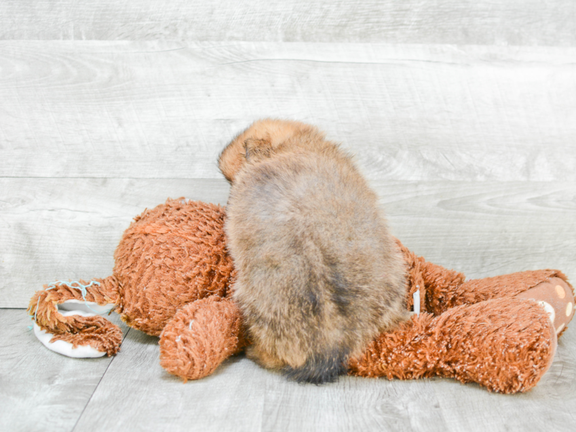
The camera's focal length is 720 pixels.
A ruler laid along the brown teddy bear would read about 443 mm.
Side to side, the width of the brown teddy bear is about 173 mm.
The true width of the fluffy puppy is 121 mm.
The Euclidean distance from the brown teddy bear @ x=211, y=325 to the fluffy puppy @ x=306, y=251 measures 103 mm.
